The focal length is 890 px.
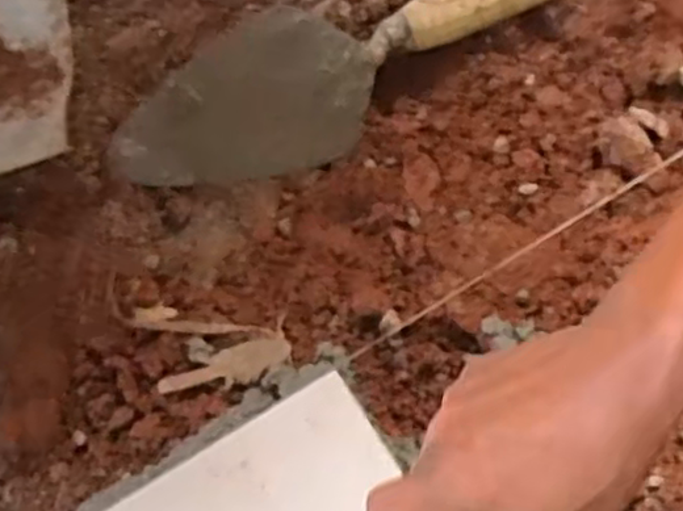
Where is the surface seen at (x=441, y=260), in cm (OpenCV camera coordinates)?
(5.8, 0.3, 50.7)

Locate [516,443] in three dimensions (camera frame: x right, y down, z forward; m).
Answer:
(0.061, 0.065, 0.301)

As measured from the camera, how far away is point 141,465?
475 millimetres

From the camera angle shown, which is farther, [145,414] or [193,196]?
[193,196]

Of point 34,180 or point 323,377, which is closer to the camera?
point 323,377

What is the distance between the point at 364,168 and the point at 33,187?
0.197 meters

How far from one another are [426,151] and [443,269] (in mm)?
76

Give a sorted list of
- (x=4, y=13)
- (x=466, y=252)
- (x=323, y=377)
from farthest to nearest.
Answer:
1. (x=4, y=13)
2. (x=466, y=252)
3. (x=323, y=377)

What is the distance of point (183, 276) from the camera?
0.517 metres

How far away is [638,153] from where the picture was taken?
1.677 feet

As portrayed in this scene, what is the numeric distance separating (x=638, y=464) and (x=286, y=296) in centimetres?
25.5

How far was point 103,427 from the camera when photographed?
482 millimetres

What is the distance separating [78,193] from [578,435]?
359 millimetres

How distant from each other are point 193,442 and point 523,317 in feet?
0.625

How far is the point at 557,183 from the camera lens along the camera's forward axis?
51.6 centimetres

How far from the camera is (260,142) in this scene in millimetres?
540

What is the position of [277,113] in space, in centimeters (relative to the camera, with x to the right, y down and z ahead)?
(-3.6, -8.2, 53.3)

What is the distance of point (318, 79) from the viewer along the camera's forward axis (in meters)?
0.523

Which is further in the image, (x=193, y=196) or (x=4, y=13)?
(x=4, y=13)

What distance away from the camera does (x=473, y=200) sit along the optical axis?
0.518 metres

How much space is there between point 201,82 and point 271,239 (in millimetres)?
97

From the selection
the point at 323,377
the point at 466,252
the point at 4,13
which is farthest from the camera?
the point at 4,13

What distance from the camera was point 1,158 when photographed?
0.541 meters
